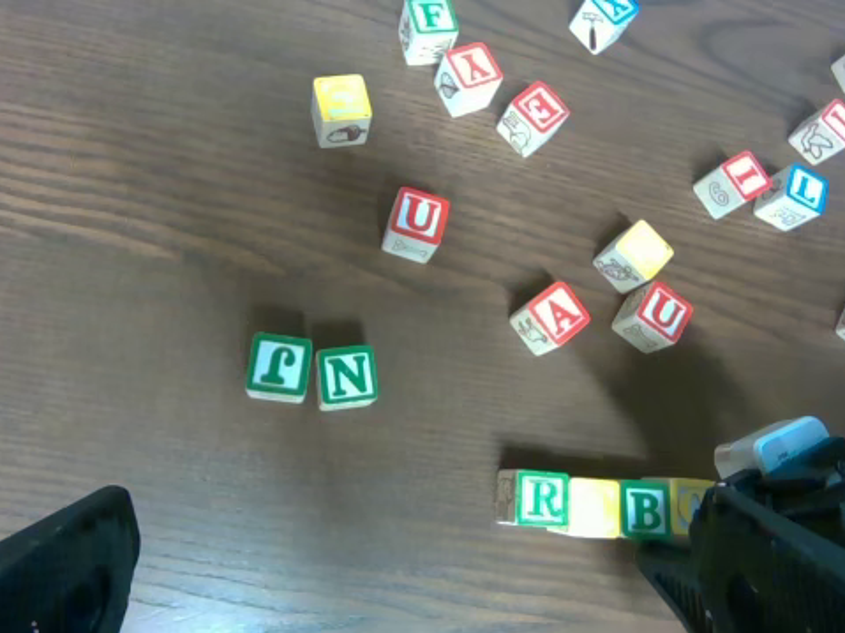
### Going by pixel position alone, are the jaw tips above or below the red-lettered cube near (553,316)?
Below.

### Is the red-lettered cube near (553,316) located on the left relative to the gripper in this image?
No.

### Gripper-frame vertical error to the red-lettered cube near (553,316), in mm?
73 mm down.

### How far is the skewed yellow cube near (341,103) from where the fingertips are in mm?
294 mm.

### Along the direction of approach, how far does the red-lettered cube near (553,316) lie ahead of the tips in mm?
227 mm.

